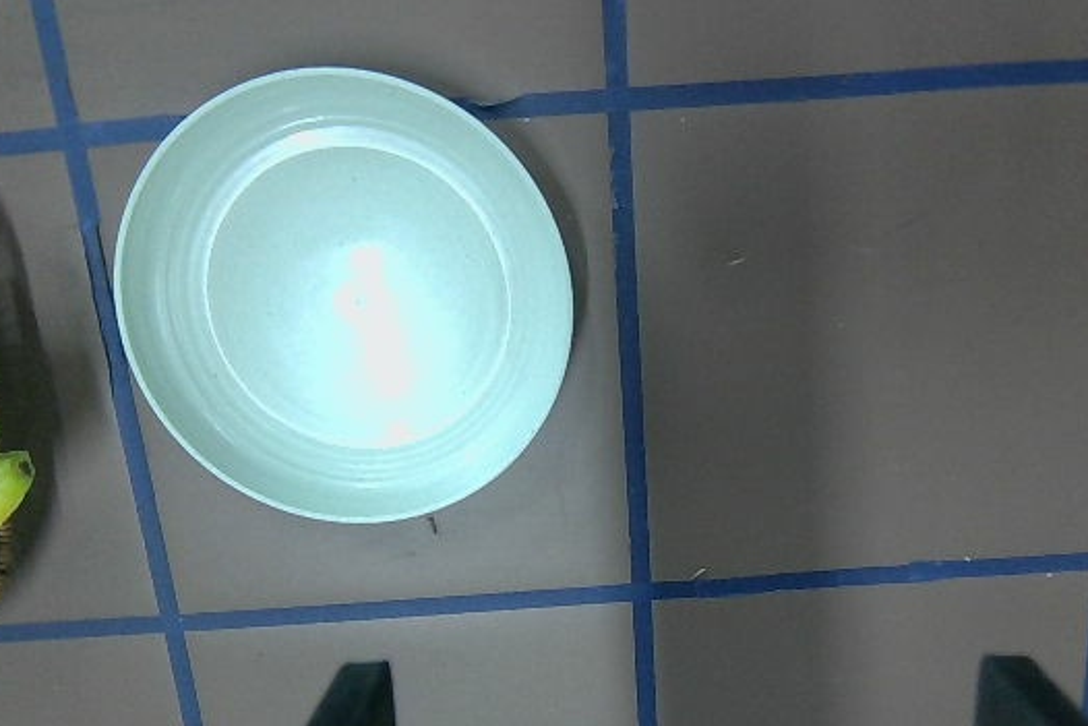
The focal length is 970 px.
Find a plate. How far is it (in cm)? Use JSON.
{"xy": [346, 300], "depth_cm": 43.8}
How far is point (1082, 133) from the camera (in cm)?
43.2
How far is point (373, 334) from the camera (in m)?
0.442
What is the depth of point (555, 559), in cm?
48.5
